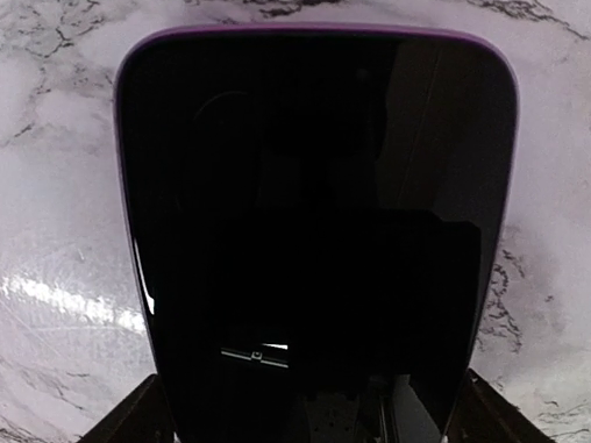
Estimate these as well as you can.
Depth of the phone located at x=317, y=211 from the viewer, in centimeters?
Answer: 7.2 centimetres.
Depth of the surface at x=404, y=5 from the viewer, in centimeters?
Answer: 6.5 centimetres.
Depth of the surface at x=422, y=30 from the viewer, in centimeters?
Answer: 6.6 centimetres.
